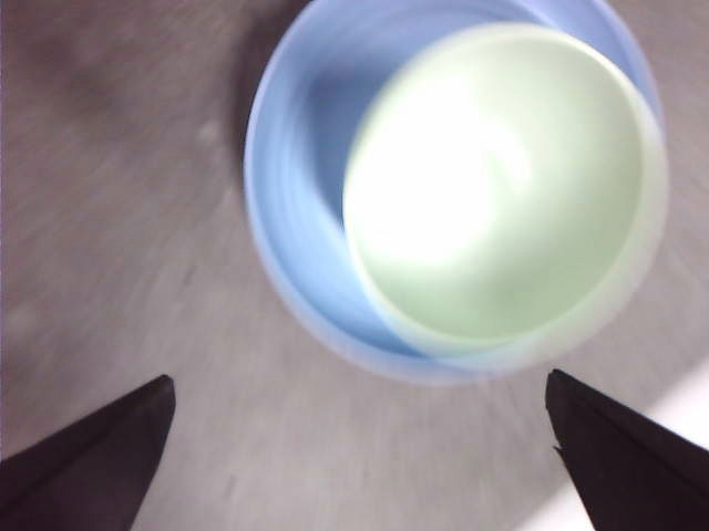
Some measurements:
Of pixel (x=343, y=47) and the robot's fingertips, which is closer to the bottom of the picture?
the robot's fingertips
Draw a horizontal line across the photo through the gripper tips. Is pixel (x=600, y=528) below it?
yes
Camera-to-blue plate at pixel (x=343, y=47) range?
22.9 cm
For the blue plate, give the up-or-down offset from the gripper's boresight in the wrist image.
8.4 cm up
